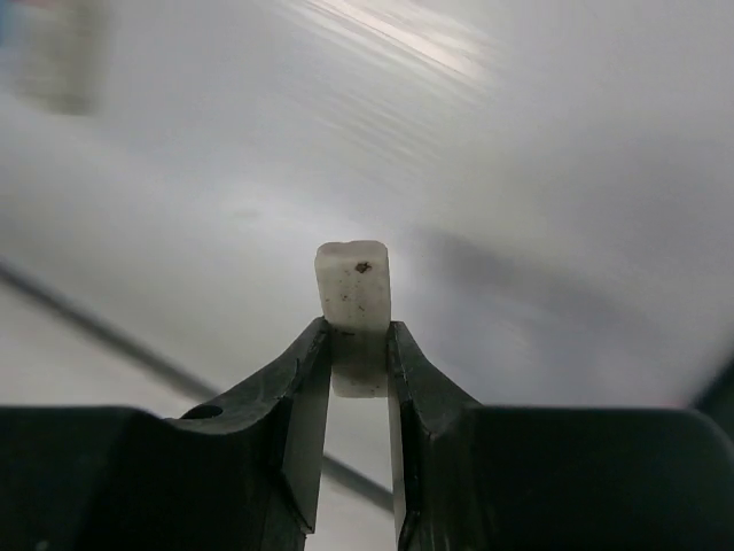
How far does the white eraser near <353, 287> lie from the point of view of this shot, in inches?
It's 5.1 in away.
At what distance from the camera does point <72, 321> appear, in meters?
0.267 m, roughly.
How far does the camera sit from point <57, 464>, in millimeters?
Estimated at 31 mm.
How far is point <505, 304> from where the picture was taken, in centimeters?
It's about 19.2 cm away.
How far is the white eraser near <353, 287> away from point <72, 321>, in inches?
roughly 8.8 in
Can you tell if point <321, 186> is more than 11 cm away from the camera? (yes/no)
yes
